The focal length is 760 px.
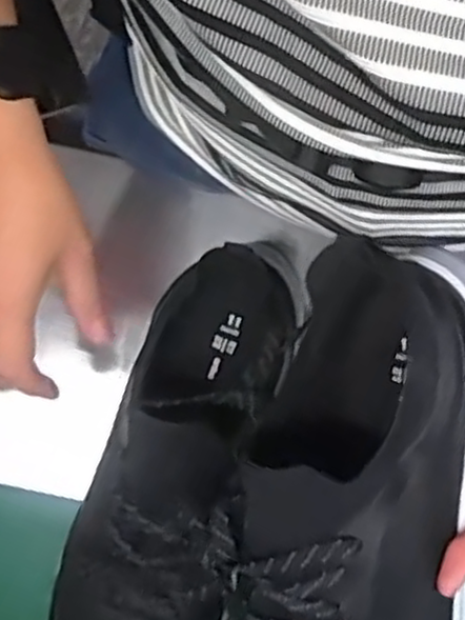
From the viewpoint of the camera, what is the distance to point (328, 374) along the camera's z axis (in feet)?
1.330

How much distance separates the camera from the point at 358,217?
363 mm

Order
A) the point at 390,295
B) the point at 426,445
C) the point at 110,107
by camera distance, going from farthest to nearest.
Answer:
the point at 110,107
the point at 390,295
the point at 426,445

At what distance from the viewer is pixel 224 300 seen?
1.698 feet

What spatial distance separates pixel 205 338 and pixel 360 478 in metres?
0.201

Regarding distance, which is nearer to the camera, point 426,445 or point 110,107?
point 426,445

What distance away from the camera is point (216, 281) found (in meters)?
0.519

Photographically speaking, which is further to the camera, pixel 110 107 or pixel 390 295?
pixel 110 107

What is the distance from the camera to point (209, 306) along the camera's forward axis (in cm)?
51.9

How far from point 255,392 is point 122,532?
0.347 feet

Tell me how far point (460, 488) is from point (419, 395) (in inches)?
2.32

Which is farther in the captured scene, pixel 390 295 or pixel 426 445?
pixel 390 295

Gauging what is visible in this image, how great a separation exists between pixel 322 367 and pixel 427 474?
7.6 centimetres

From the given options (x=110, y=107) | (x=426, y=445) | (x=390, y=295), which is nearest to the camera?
(x=426, y=445)

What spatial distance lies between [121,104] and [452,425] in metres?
0.330

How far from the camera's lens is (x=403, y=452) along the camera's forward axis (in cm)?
35.4

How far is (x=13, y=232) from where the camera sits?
412 millimetres

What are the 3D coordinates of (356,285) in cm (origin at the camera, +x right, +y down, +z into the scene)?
(6.5, -1.3, 39.4)

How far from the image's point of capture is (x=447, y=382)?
0.359 m

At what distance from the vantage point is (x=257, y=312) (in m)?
0.512

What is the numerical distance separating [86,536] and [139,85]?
27.6cm

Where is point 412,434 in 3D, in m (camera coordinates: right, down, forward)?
(0.084, 0.057, 0.354)

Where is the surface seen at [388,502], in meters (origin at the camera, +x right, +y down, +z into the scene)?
(0.072, 0.086, 0.351)
